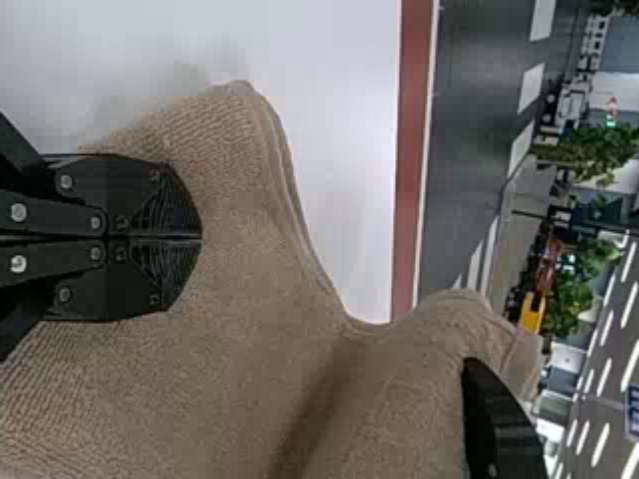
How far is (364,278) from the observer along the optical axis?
390mm

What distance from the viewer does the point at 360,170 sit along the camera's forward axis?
0.339 meters

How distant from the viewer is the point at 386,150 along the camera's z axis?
0.366 metres

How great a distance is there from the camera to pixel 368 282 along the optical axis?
0.401 meters

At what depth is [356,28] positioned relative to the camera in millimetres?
286

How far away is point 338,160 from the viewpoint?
30.8 cm

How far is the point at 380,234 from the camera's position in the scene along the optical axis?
0.398 m

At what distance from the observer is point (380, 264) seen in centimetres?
41.6

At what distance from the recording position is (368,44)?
11.89 inches

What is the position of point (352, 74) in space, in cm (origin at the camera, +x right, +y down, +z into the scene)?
(2.3, -11.4, 29.6)
